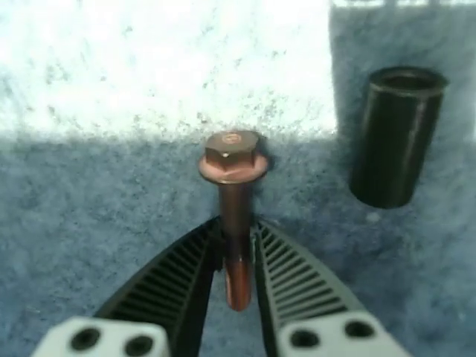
* **the loose sleeve at (x=396, y=137) measured length:** 0.04 m
* **the loose sleeve at (x=396, y=137) camera range:** 0.08 m
